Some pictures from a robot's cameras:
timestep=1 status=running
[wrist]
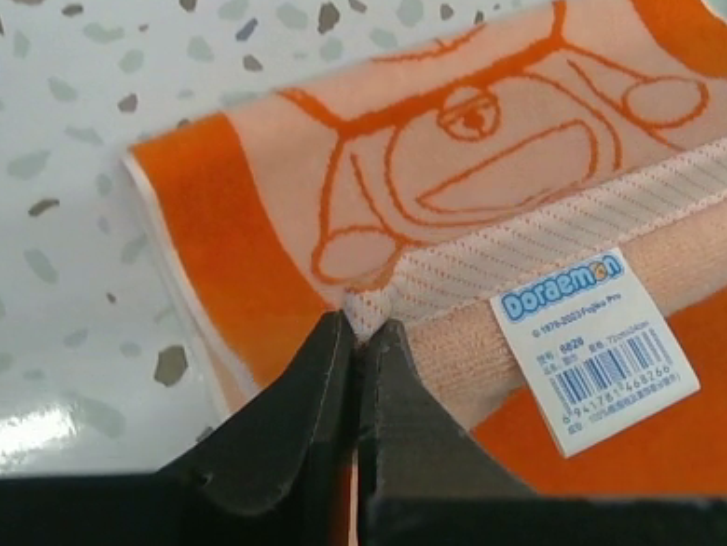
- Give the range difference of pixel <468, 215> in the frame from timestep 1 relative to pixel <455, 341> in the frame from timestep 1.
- 22.8 cm
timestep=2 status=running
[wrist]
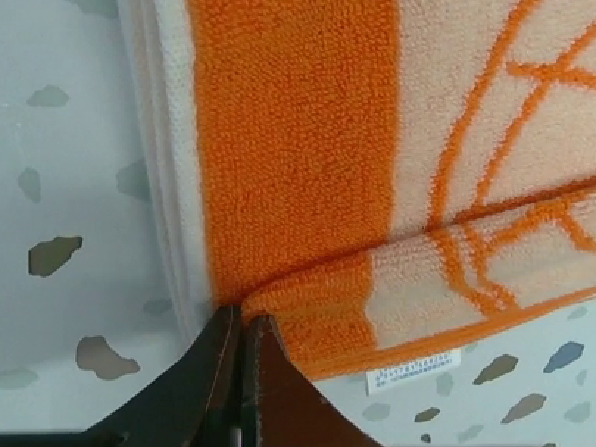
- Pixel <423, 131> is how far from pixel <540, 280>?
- 6.7 cm
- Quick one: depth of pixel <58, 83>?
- 12.6 cm
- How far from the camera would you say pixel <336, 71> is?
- 13.2 cm
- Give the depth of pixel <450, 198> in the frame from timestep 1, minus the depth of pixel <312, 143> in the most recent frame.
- 24.7 cm
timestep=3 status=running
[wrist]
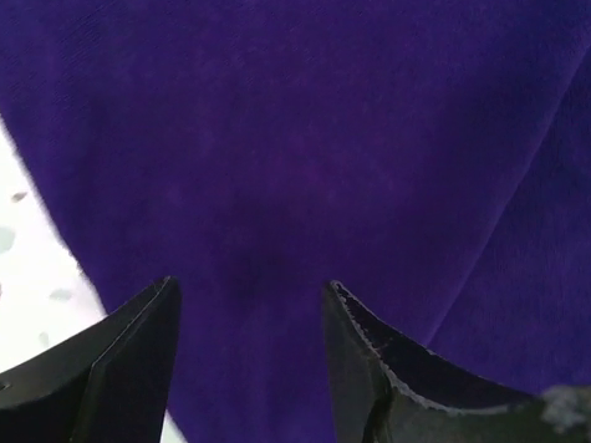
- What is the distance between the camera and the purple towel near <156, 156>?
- 18.0 cm
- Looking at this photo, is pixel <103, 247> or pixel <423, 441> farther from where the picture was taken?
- Pixel <103, 247>
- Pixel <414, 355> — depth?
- 8.9 cm
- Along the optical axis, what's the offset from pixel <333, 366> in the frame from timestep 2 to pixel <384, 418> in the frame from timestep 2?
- 4.2 cm
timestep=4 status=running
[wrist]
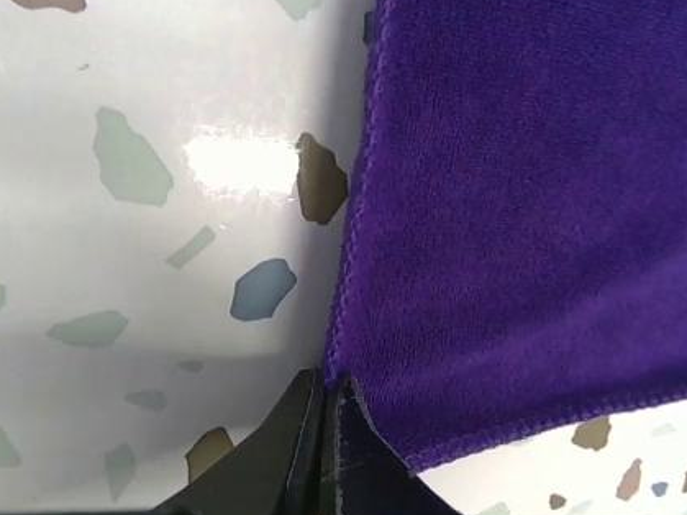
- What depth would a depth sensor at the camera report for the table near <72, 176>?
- 11.2 cm
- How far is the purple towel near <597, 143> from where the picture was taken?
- 15.2 cm
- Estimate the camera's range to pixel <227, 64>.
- 11.5 cm
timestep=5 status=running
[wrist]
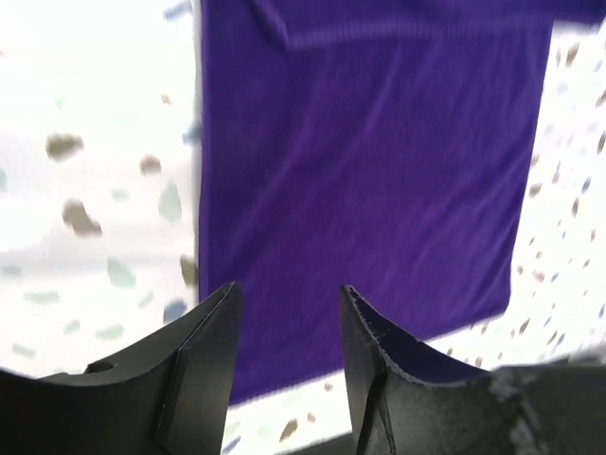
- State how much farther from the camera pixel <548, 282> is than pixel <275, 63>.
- 20.7 cm
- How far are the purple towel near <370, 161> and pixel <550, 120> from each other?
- 20.4 cm
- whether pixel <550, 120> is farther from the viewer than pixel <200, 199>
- Yes
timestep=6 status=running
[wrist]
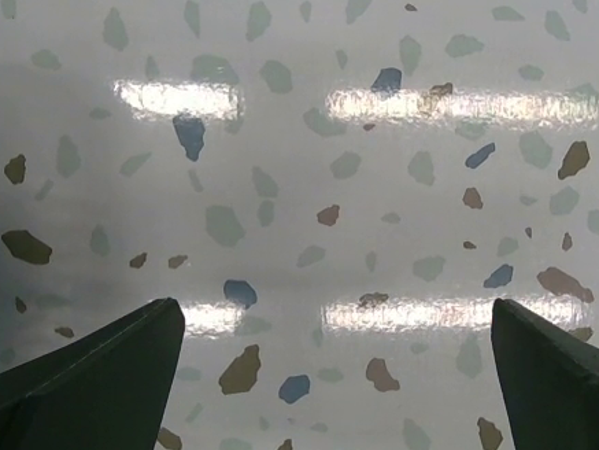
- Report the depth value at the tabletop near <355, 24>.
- 23.2 cm
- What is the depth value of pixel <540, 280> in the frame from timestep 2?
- 17.8 cm
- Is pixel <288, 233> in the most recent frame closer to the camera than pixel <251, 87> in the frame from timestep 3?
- No
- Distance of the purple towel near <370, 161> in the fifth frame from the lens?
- 24.9 cm
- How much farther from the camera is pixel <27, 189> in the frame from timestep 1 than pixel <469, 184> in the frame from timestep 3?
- 16.0 cm
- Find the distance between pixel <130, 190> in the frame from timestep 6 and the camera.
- 24.1 cm
